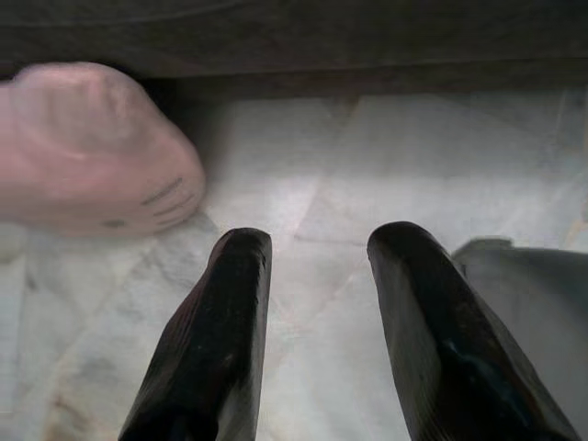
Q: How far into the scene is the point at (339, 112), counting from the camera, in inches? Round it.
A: 25 inches from the camera.
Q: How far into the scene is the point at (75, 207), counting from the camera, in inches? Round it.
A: 17 inches from the camera.
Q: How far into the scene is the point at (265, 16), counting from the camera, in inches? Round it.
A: 12 inches from the camera.
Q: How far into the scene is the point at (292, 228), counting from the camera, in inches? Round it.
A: 25 inches from the camera.
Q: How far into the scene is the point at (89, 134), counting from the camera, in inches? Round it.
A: 15 inches from the camera.
